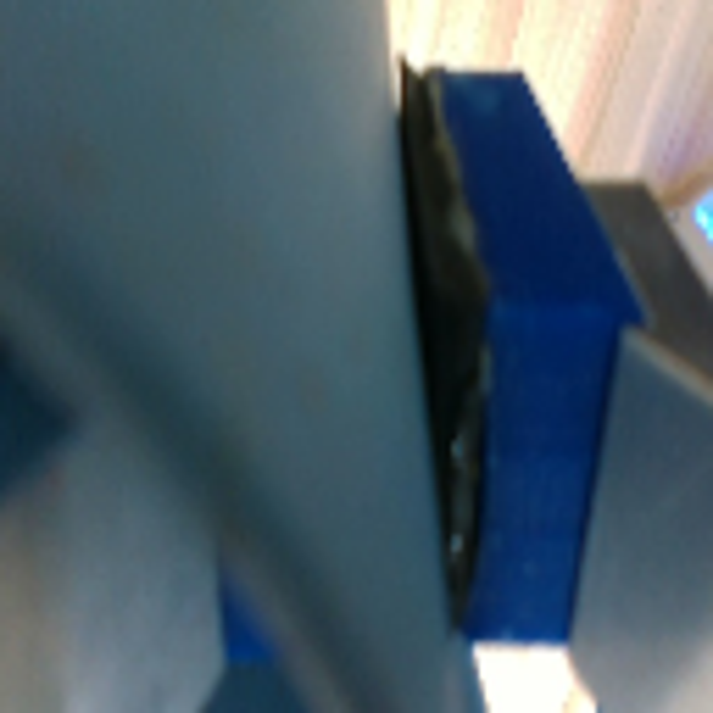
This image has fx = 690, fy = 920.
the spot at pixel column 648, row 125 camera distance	65 cm.
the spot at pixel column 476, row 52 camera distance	62 cm.
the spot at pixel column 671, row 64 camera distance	62 cm.
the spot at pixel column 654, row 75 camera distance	63 cm.
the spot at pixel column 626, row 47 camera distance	62 cm.
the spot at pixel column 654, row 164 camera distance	66 cm.
